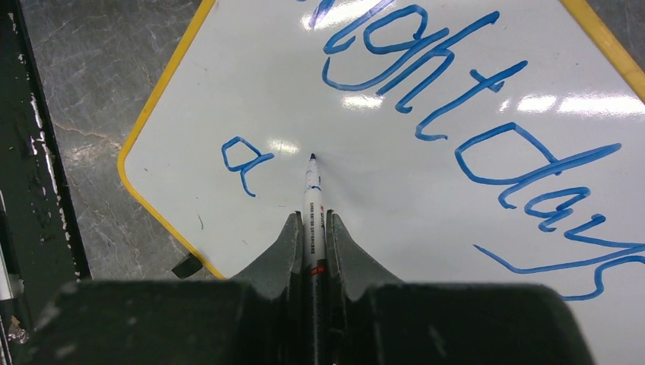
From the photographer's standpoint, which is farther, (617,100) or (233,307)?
(617,100)

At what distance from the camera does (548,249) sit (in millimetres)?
182

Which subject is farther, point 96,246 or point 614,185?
point 96,246

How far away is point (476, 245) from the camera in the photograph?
193 mm

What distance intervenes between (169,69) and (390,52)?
0.134 meters

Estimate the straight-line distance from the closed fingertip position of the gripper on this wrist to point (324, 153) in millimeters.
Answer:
58

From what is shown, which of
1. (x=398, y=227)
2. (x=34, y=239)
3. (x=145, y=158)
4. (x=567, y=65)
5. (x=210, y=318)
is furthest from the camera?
(x=34, y=239)

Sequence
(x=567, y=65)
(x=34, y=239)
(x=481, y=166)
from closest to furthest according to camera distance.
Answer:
(x=567, y=65), (x=481, y=166), (x=34, y=239)

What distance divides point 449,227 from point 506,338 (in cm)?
17.4

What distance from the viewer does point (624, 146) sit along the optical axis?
0.152 metres

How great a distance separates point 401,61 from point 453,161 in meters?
0.060

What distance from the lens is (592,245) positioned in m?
0.174

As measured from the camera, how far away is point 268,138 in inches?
7.96

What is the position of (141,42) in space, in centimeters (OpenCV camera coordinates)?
(-16.1, -12.6, 29.2)

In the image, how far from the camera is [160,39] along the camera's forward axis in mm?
295

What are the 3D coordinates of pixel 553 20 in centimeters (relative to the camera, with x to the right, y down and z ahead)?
(10.0, -7.0, 14.0)

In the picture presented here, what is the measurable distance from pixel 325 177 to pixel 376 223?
4.3 centimetres

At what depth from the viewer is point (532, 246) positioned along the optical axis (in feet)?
0.603

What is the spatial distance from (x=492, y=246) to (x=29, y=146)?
1.172 feet

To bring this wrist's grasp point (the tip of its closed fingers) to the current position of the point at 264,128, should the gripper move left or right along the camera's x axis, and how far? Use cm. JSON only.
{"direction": "left", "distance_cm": 3.3}

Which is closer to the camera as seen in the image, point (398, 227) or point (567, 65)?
point (567, 65)

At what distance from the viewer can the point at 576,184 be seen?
0.164 metres

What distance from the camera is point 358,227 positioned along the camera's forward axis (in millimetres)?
210

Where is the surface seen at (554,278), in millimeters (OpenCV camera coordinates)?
(134, 55, 188)

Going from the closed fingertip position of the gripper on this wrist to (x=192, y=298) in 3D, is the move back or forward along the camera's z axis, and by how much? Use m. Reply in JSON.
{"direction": "back", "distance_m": 0.117}

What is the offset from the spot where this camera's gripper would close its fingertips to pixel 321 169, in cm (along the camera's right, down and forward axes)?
(0.2, -2.5, 5.2)

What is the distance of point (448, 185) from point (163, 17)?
28.6 centimetres
